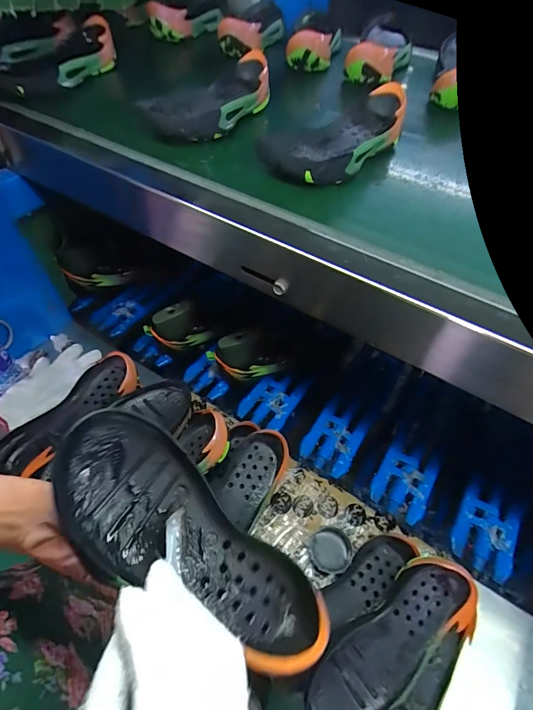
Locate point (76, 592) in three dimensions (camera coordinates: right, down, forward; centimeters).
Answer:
(-25.1, 31.5, 48.2)

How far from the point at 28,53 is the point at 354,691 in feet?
3.420

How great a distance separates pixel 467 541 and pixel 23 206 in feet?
2.948

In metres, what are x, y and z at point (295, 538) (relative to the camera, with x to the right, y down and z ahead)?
(0.044, 0.276, 0.549)

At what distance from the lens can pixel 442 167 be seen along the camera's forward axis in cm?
54.6

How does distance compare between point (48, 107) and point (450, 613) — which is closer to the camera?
point (450, 613)

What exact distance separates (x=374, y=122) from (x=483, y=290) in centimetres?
30.0

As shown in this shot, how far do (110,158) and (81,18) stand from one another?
386 mm

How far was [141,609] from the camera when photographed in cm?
20.5

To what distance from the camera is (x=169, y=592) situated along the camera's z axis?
22.1 centimetres

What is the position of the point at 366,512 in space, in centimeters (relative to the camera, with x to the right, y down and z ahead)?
(15.7, 24.7, 57.1)

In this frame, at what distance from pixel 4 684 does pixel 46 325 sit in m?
0.617

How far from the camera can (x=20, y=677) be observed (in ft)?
0.957

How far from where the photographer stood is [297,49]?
620 mm

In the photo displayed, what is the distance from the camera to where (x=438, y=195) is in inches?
16.98

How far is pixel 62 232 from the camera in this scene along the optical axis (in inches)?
27.95

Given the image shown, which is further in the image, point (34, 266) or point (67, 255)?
point (67, 255)

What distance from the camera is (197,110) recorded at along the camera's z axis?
484 mm

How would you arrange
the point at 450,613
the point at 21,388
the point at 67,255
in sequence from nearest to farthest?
the point at 450,613 < the point at 21,388 < the point at 67,255

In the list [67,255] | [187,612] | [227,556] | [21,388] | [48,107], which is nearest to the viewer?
[187,612]

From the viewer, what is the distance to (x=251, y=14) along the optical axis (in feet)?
2.521

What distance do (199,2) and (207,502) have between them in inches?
42.90

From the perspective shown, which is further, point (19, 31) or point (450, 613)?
point (19, 31)
